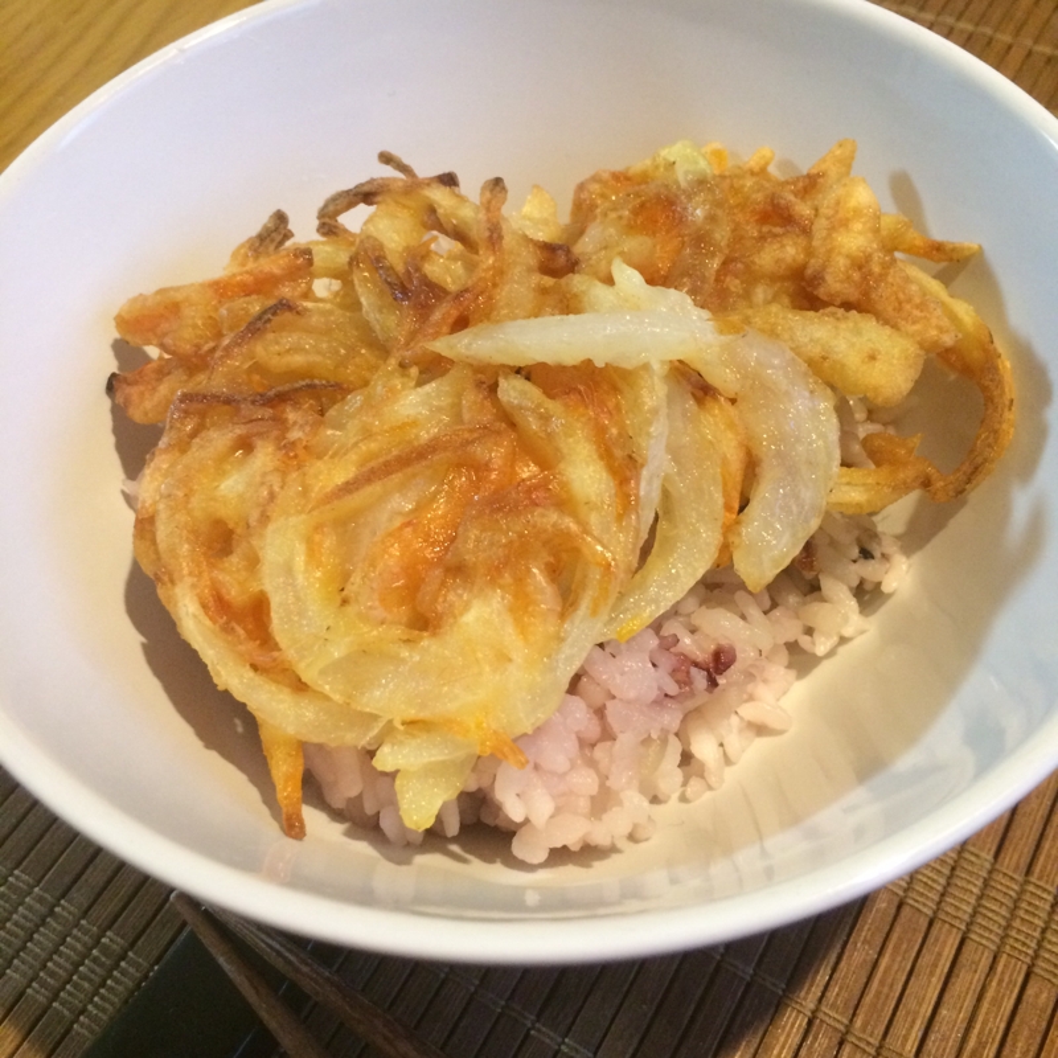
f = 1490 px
| measured depth of the white rice | 0.238 m |
| measured depth of the point at (698, 537) | 0.221 m |
| measured depth of the point at (372, 587) | 0.212 m |
| measured depth of the point at (179, 340) | 0.247 m |
| measured depth of the point at (142, 657) | 0.236 m |
| distance the white rice at (650, 705) to the point at (179, 340) | 0.098 m |
